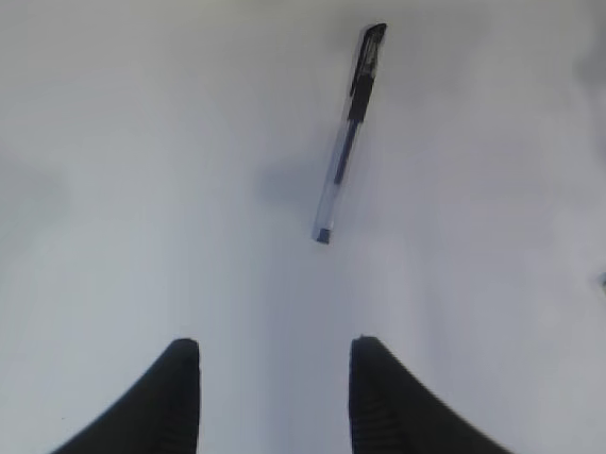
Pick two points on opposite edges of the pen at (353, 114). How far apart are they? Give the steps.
Real size ≈ 14.9 cm
Opposite edges: (320, 242), (378, 25)
Size in pixels = sqrt((378 - 320)^2 + (242 - 25)^2) = 225 px
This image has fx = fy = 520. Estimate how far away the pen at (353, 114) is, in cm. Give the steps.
Depth = focal length * real size / size in pixels = 520 * 14.9 / 225 = 34.4 cm
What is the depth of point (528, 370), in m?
0.35
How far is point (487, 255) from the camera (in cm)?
35.1
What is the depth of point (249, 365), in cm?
32.0
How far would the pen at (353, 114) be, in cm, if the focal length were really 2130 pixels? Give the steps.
Depth = focal length * real size / size in pixels = 2130 * 14.9 / 225 = 141.1 cm
